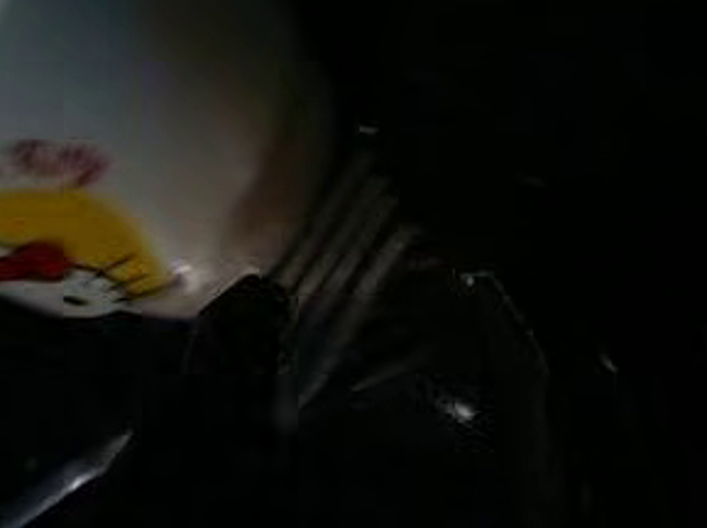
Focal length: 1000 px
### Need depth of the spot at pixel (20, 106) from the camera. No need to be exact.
~134 millimeters.

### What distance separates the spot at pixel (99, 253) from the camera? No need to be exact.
~152 millimeters.

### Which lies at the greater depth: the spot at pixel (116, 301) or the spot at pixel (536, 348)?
The spot at pixel (116, 301).

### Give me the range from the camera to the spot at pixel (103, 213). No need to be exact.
~149 millimeters.

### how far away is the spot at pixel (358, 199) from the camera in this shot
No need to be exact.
~169 millimeters.

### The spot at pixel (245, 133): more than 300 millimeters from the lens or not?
No.

